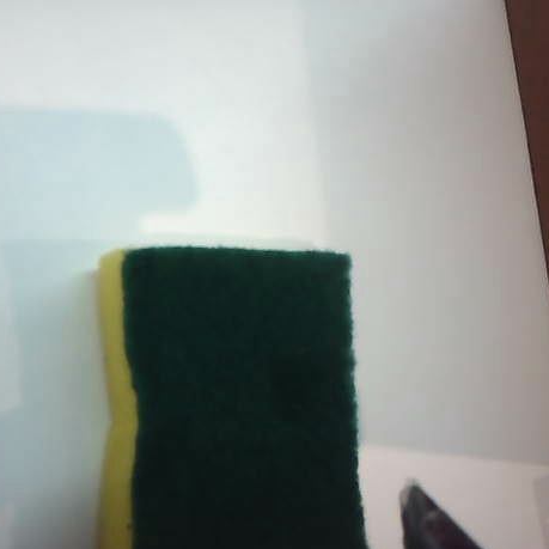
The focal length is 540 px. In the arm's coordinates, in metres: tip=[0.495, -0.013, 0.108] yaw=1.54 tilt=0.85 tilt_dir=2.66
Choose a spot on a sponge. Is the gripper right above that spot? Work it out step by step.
Sponge: at (230, 461)
Going straight down, the gripper lands at: (131, 481)
Offset right in the image ≈ 0.026 m
Offset up in the image ≈ 0.005 m
Image right, in the arm's axes = (cos(yaw), sin(yaw)) = (cos(1.54), sin(1.54)) = (0.031, 1.000)
Image up, in the arm's axes = (-sin(yaw), cos(yaw)) = (-1.000, 0.031)
Move = offset right * image right + offset up * image up = 0.026 * (0.031, 1.000) + 0.005 * (-1.000, 0.031) = (-0.004, 0.026) m
Target = tip + move = (0.495, -0.013) + (-0.004, 0.026) = (0.491, 0.013) m
Length of the move = sqrt((-0.004)^2 + 0.026^2) = 0.026 m
Lined up (within 0.02 m)? 0.026 >= 0.02, so no
